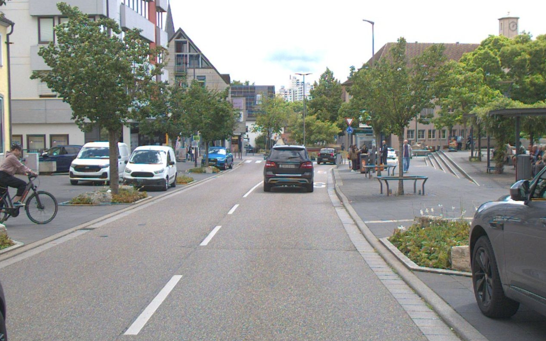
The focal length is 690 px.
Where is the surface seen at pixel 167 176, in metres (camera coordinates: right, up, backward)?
(-4.20, -0.22, -27.61)

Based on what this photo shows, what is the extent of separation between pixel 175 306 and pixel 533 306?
3.45m

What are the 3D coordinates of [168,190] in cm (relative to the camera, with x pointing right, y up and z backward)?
(-418, -76, -2770)

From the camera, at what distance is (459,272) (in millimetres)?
8785

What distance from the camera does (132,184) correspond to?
74.1 feet

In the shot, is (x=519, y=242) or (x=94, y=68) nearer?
(x=519, y=242)

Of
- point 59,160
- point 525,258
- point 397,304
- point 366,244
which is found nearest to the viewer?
point 525,258

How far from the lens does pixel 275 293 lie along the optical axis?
7.87 metres

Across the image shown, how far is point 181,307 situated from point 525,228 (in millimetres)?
3449

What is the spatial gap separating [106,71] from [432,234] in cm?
1272

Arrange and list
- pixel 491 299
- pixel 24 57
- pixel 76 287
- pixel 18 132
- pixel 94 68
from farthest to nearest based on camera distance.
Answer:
pixel 24 57, pixel 18 132, pixel 94 68, pixel 76 287, pixel 491 299

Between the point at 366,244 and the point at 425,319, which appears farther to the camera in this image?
the point at 366,244

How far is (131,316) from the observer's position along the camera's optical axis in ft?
21.9

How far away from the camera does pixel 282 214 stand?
1749 centimetres

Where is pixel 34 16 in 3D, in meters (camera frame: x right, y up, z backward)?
(-16.59, 10.18, -48.08)

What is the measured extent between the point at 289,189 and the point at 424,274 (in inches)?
753

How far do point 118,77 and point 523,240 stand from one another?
16.3 meters

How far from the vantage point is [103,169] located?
29602 millimetres

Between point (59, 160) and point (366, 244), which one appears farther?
point (59, 160)

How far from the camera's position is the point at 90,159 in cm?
3045

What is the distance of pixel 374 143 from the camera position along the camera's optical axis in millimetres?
39106

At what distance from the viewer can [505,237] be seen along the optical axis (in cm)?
608

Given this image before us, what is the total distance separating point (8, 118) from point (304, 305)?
32.7 metres
